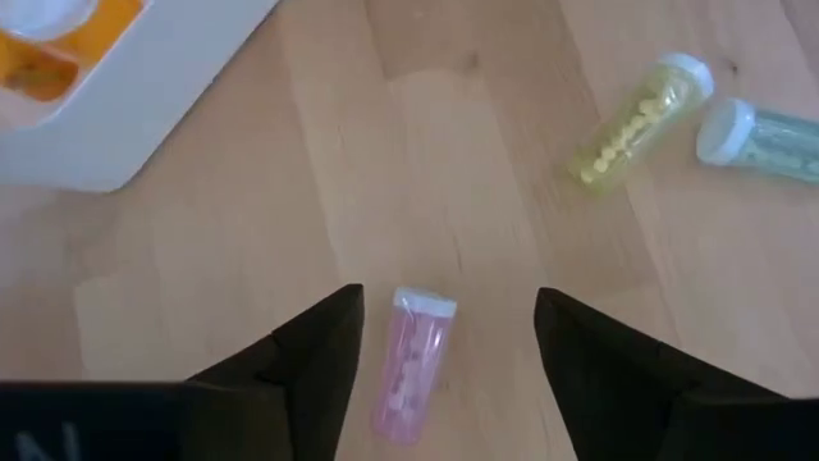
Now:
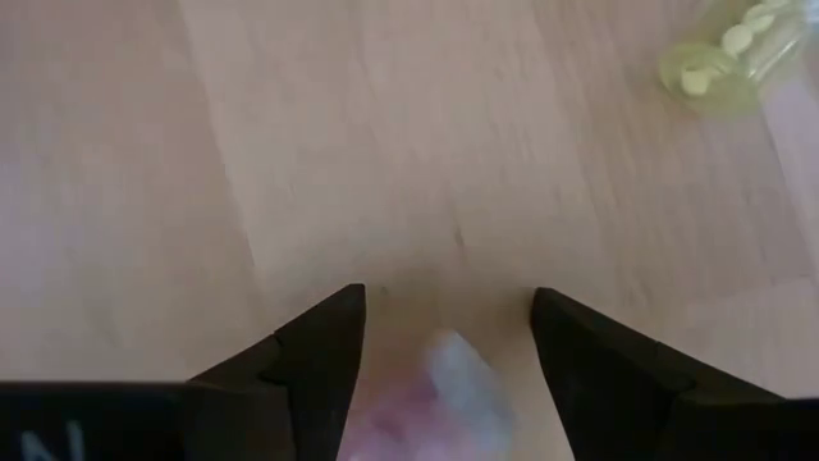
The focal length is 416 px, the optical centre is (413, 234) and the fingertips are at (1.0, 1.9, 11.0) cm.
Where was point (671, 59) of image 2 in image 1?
[573, 163]
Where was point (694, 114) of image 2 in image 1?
[590, 193]
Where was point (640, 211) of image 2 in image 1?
[562, 245]
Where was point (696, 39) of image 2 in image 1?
[587, 153]
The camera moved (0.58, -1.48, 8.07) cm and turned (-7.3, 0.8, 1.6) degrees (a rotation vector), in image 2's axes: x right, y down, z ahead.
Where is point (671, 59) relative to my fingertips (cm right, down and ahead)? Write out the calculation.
Same point in image 1: (573, 163)
Lens distortion: small
Corrected for the turn = (573, 163) rotated by (7.3, -0.8, -1.6) degrees = (568, 103)
Parallax in x = 568 - 671 = -103 px
Pixels from centre = 568 - 413 = 155 px
Depth = (focal length × move right - pixels from centre × move ahead) / parallax = (416 × 0.58 - 155 × 8.07) / (-103) = (241.28 - 1250.85) / (-103) = -1009.57 / (-103) = 9.8 cm
Right of the camera = (x - centre x) × depth / focal length = (671 - 413) × 9.8 / 416 = 6.1 cm
Down from the camera = (y - centre y) × depth / focal length = (59 - 234) × 9.8 / 416 = -4.1 cm
From the fingertips = (right, down, depth) - fingertips = (6.1, -4.1, 9.8) - (1.0, 1.9, 11.0) = (5.1, -6.0, -1.2) cm
Would the fingertips close on that exact spot? no
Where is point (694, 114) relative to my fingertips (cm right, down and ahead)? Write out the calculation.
Same point in image 1: (590, 193)
Lens distortion: small
Corrected for the turn = (590, 193) rotated by (7.3, -0.8, -1.6) degrees = (585, 134)
Parallax in x = 585 - 694 = -109 px
Pixels from centre = 585 - 413 = 172 px
Depth = (focal length × move right - pixels from centre × move ahead) / parallax = (416 × 0.58 - 172 × 8.07) / (-109) = (241.28 - 1388.04) / (-109) = -1146.76 / (-109) = 10.5 cm
Right of the camera = (x - centre x) × depth / focal length = (694 - 413) × 10.5 / 416 = 7.1 cm
Down from the camera = (y - centre y) × depth / focal length = (114 - 234) × 10.5 / 416 = -3.0 cm
From the fingertips = (right, down, depth) - fingertips = (7.1, -3.0, 10.5) - (1.0, 1.9, 11.0) = (6.1, -4.9, -0.5) cm
Would the fingertips close on that exact spot? no
